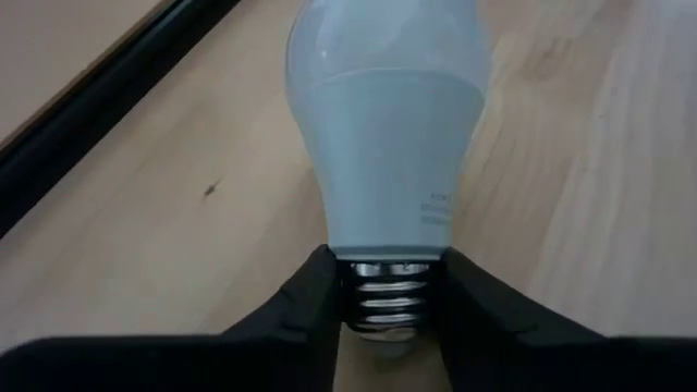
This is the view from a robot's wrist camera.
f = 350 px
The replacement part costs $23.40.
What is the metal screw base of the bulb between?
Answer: Two black gripper fingers
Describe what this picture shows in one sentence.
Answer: A white lightbulb with a metal screw base is between two black gripper fingers above a light wooden surface.
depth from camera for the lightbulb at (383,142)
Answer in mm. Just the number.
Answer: 91
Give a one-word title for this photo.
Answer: Lightbulb
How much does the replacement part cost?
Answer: $23.40
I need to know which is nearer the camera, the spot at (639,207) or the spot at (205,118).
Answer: spot at (639,207)
